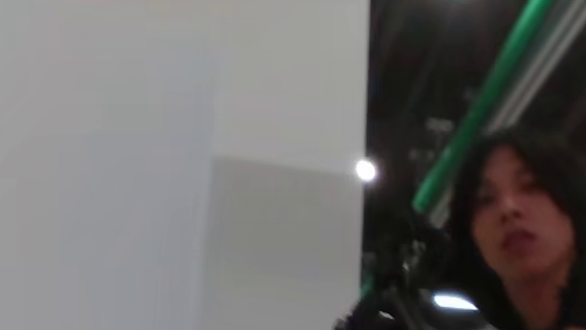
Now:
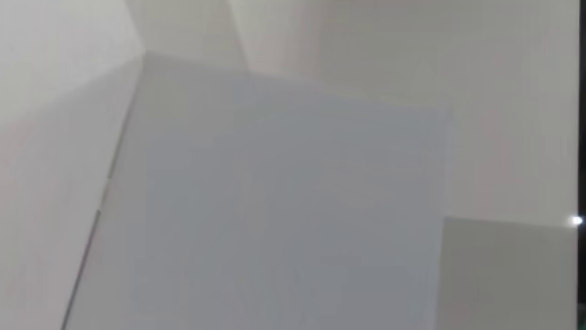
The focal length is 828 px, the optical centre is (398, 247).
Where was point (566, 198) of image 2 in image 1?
[351, 146]
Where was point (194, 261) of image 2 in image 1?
out of view
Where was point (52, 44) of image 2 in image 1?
out of view
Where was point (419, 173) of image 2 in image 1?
[186, 110]
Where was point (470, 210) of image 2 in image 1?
[255, 155]
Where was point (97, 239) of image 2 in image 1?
out of view
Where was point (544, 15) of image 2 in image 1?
out of view
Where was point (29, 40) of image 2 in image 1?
out of view
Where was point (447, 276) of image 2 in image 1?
[229, 223]
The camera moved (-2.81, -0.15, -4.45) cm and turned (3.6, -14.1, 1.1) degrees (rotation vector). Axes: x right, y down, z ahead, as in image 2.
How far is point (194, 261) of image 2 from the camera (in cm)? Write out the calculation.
In image 1: out of view, so can't triangulate
Depth ≈ 92.3 cm
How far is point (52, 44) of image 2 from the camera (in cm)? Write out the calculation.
In image 1: out of view, so can't triangulate
Depth ≈ 80.2 cm
